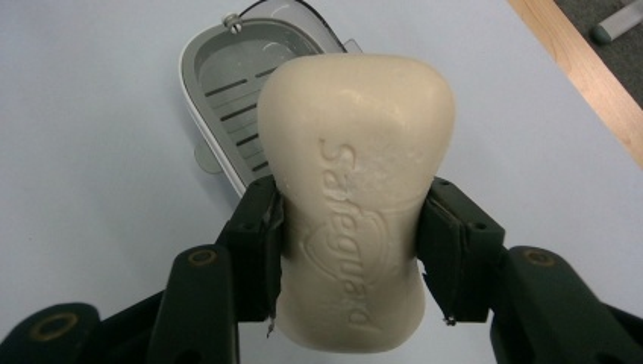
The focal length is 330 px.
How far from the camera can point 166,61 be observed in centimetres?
22.3

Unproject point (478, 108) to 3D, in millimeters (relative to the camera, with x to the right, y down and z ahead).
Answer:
(117, -54, 244)

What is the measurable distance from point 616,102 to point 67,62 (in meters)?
0.427

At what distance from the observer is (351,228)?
0.255 ft

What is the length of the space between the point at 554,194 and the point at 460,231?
8.57 inches

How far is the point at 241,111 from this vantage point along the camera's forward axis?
18.2cm

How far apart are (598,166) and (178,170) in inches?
11.91

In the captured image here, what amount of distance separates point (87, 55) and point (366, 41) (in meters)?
0.192

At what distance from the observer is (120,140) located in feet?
0.689

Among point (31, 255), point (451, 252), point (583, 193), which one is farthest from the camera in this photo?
point (583, 193)

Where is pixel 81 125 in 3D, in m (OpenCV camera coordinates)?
(-0.153, -0.036, 0.209)

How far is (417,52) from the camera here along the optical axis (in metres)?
0.247

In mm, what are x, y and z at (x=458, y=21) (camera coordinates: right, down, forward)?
(108, -125, 256)

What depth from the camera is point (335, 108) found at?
7.0 centimetres

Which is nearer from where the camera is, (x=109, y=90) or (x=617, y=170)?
(x=109, y=90)

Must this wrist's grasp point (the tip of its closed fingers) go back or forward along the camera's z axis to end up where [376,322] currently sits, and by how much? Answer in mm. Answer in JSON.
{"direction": "back", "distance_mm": 25}

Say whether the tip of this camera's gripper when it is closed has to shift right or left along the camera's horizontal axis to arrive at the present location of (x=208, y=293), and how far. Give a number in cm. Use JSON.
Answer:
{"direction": "left", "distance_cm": 2.8}

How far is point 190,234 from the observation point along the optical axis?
0.670ft

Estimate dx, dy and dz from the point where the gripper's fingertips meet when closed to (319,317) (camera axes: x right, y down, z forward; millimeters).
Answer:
(-9, 30, -25)

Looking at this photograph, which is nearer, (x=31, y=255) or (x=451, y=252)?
(x=451, y=252)

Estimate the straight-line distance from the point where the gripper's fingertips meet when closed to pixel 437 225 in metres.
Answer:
0.039

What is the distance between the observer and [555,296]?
5.5 centimetres

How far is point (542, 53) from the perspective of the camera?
0.852 feet

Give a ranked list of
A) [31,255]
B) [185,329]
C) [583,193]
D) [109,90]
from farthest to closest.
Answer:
[583,193], [109,90], [31,255], [185,329]

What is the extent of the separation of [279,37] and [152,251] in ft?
0.491

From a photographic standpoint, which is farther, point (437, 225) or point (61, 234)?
point (61, 234)

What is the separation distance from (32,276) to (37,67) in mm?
132
